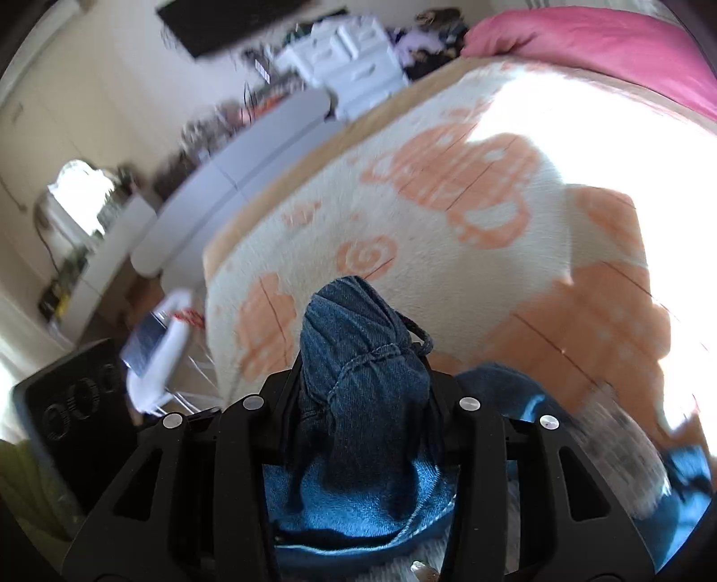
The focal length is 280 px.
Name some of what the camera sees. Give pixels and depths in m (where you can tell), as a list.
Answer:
- black speaker [77,403]
- mirror [77,202]
- blanket [447,223]: 0.234 m
- pants [358,358]: 0.087 m
- grey bench [233,170]: 1.064 m

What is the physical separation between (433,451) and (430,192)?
0.256 metres

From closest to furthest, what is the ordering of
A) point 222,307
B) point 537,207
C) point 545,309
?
point 545,309 < point 537,207 < point 222,307

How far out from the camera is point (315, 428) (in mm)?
78

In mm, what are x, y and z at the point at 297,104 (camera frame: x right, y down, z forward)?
(-281, -836, 1051)

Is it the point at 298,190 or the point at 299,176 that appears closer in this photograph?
the point at 298,190

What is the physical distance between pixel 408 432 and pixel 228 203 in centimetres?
126.6

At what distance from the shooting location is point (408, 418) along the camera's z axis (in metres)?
0.076

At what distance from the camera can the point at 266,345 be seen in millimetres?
257

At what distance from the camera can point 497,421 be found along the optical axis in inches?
2.54

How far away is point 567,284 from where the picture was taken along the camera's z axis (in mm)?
147

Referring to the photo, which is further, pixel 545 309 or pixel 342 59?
pixel 342 59

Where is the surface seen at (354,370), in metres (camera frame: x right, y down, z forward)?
(-0.001, 0.027, 0.084)

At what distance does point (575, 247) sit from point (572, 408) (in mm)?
116

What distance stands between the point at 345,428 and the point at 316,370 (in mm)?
23

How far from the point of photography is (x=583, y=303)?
13.4 centimetres

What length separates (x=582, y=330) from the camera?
4.99 inches

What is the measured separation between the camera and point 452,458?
6.0cm
